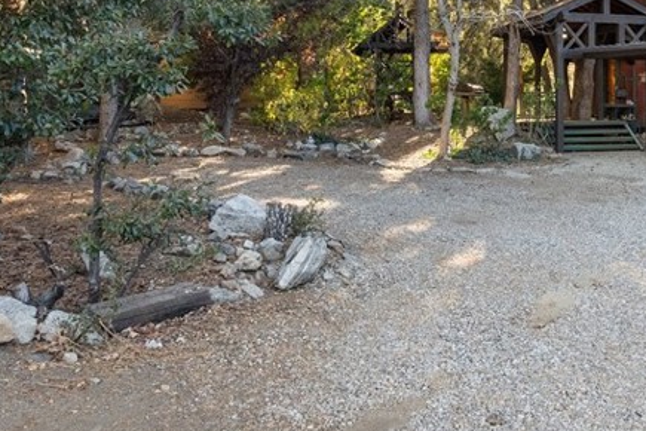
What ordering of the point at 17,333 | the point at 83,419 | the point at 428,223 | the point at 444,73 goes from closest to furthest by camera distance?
the point at 83,419, the point at 17,333, the point at 428,223, the point at 444,73

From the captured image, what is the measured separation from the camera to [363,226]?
291 inches

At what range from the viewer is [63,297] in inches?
201

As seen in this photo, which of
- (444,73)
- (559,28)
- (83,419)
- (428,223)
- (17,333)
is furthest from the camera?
(444,73)

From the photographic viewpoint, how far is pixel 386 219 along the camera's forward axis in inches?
306

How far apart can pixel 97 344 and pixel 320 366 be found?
130 cm

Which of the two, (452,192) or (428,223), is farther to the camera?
(452,192)

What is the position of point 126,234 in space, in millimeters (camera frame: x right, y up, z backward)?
(-1136, -73, -4733)

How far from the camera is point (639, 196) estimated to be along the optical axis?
859 centimetres

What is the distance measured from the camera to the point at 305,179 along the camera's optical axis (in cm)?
1095

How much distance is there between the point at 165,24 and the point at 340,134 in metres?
9.64

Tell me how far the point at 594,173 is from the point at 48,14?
856 centimetres

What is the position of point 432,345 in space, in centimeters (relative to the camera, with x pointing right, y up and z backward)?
(70, -78, -437)

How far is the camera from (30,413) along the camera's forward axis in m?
3.86

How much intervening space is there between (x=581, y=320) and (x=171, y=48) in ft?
10.3

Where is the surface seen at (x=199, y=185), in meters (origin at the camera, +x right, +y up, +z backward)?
(-0.83, 0.25, -5.37)

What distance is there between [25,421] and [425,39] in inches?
492

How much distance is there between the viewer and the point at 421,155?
1320 centimetres

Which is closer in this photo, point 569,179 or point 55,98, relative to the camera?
point 55,98

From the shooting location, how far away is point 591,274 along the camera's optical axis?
17.7ft

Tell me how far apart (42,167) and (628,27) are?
1135 cm

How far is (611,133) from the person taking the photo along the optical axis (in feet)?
47.3

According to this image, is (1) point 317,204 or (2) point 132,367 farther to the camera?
(1) point 317,204
